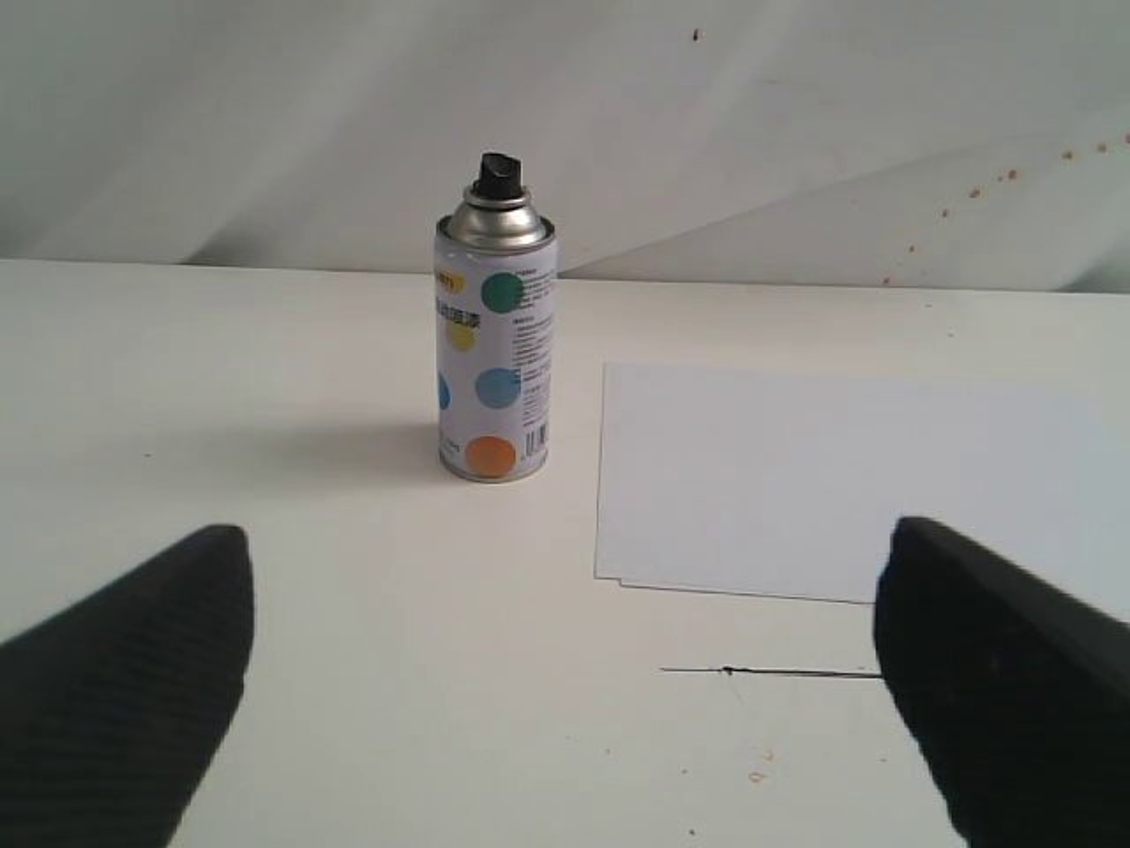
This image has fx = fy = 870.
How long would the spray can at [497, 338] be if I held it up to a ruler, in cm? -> 17 cm
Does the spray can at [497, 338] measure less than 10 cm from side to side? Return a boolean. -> True
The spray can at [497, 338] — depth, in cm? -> 42 cm
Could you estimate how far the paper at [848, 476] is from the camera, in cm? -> 48 cm
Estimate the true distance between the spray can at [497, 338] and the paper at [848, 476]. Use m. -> 0.21 m
